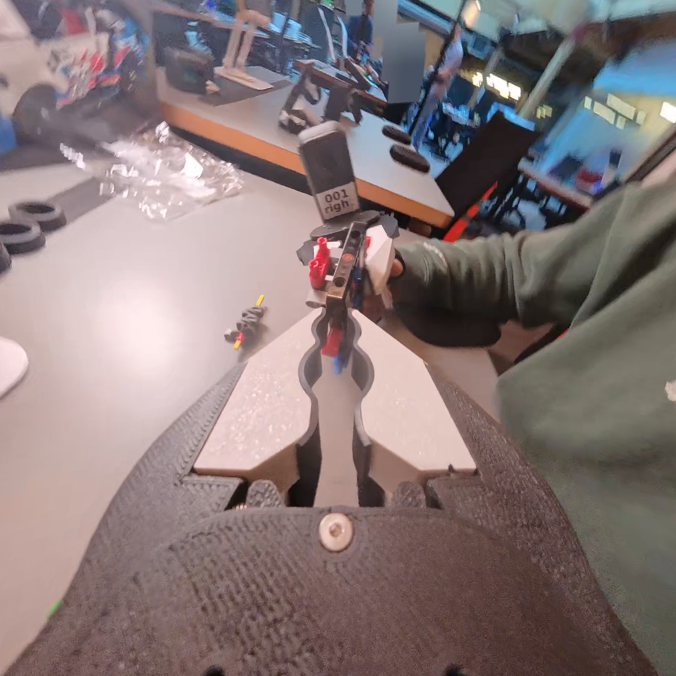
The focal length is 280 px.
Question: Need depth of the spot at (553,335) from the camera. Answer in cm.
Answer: Roughly 58.5 centimeters.

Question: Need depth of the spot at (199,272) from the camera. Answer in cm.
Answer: Roughly 34.3 centimeters.

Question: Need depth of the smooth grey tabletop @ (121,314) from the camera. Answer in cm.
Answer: Roughly 26.8 centimeters.

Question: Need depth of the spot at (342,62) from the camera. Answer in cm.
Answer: Roughly 101.0 centimeters.

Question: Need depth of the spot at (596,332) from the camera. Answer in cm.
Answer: Roughly 25.3 centimeters.

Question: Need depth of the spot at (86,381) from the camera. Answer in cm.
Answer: Roughly 21.9 centimeters.

